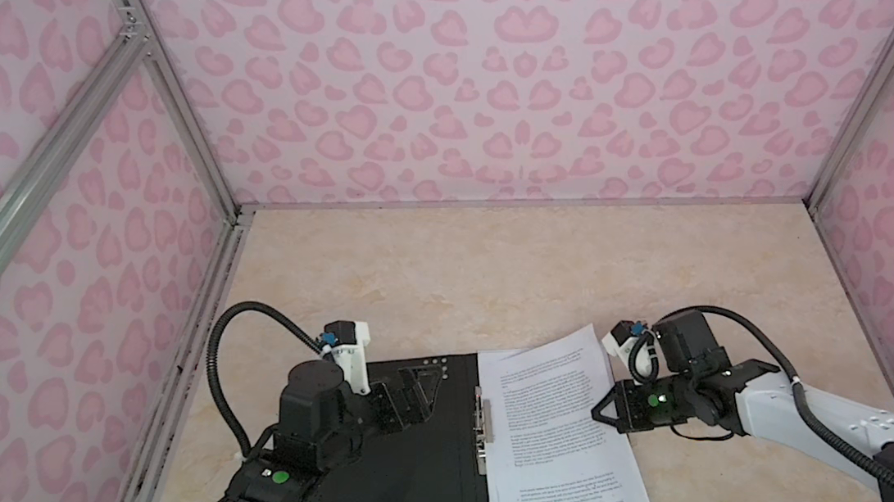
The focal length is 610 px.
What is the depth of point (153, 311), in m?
1.029
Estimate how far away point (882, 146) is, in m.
1.079
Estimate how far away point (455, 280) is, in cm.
111.4
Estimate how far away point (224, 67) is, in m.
1.028
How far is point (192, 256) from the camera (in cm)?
115.5
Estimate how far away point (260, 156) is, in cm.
117.9
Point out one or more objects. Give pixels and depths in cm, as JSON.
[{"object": "blue folder black inside", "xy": [415, 490], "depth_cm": 87.7}]
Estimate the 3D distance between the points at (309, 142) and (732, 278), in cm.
82.5
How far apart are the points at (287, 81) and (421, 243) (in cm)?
37.3
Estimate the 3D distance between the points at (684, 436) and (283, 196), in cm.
90.0
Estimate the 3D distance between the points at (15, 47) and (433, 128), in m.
0.611
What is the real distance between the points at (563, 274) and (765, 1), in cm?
55.0
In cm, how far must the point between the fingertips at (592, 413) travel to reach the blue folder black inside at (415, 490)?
27.8
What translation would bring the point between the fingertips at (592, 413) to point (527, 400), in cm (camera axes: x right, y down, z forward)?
-9.1, -0.3, 6.7
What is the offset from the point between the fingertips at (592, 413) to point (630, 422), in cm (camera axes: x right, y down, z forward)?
3.0, -1.6, -10.8
